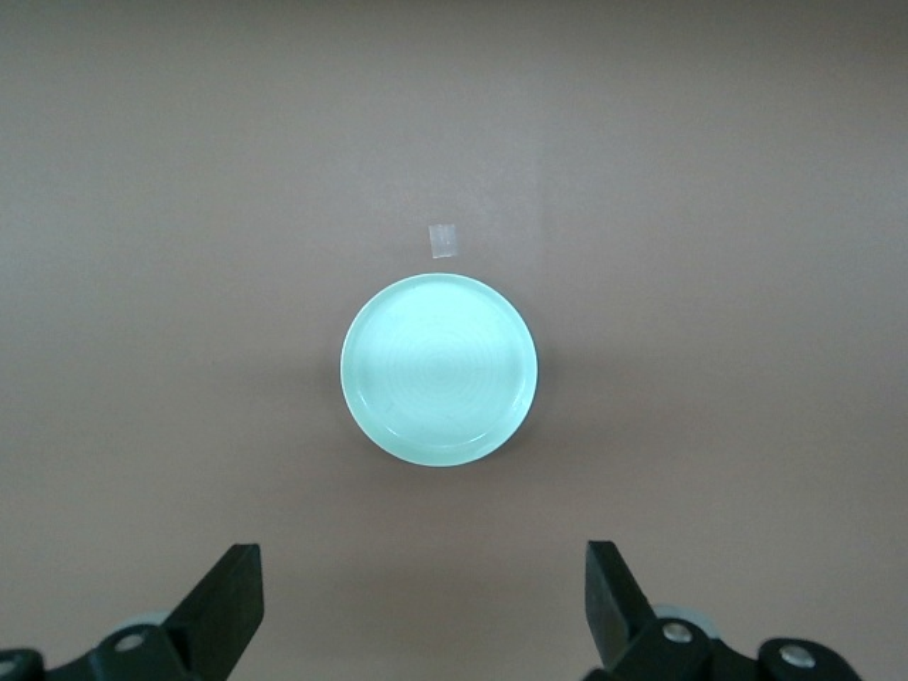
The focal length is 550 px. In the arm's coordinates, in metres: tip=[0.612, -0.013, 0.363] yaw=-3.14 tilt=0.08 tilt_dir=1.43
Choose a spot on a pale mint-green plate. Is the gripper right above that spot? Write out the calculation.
Pale mint-green plate: pixel (440, 353)
Spot straight below the gripper: (452, 348)
Gap right in the picture ≈ -0.011 m
Gap up in the picture ≈ -0.005 m
Picture right, in the arm's axes = (cos(yaw), sin(yaw)) = (cos(-3.14), sin(-3.14)) = (-1.000, -0.002)
Picture up, in the arm's axes = (-sin(yaw), cos(yaw)) = (0.002, -1.000)
Move = gap right × picture right + gap up × picture up = -0.011 × (-1.000, -0.002) + (-0.005) × (0.002, -1.000) = (0.011, 0.005) m
Target = tip + move = (0.612, -0.013) + (0.011, 0.005) = (0.623, -0.008) m
Length of the move = √(0.011² + 0.005²) = 0.012 m
Lined up (within 0.02 m)? 0.012 < 0.02, so yes
